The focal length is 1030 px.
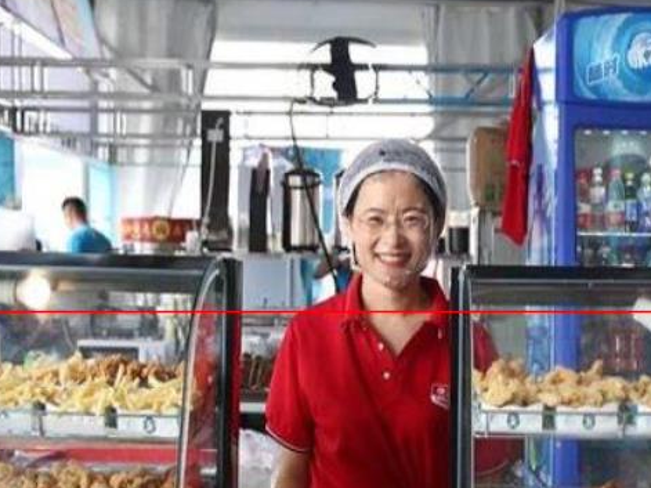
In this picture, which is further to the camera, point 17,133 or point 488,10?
point 488,10

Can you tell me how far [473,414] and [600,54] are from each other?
134 inches

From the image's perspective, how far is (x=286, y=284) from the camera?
18.4 ft

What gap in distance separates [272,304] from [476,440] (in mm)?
4130

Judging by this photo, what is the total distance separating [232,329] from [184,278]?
14 cm

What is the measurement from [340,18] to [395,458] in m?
9.66

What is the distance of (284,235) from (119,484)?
3.96 metres

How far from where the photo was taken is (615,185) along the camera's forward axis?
475 cm

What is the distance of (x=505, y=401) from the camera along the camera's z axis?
4.82 feet

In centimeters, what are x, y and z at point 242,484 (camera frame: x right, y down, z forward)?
(-30, 88, 374)

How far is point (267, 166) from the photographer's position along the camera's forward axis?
5.70 meters

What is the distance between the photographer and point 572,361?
1.65 metres

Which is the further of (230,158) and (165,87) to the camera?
(165,87)

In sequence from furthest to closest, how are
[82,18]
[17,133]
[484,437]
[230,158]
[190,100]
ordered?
1. [82,18]
2. [17,133]
3. [190,100]
4. [230,158]
5. [484,437]

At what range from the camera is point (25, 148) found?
9928 mm

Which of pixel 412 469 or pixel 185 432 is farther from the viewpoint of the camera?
pixel 412 469

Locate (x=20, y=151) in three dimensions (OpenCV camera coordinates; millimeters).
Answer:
(-2761, -830, 9544)

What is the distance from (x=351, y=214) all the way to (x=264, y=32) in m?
9.66

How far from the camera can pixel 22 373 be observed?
1715 millimetres

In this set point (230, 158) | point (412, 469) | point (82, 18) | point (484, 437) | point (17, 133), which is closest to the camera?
point (484, 437)

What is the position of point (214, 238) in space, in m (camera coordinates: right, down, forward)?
(-0.55, -0.03, 5.20)

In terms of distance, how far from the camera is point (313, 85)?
6150 mm

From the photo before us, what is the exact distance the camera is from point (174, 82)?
1134 centimetres
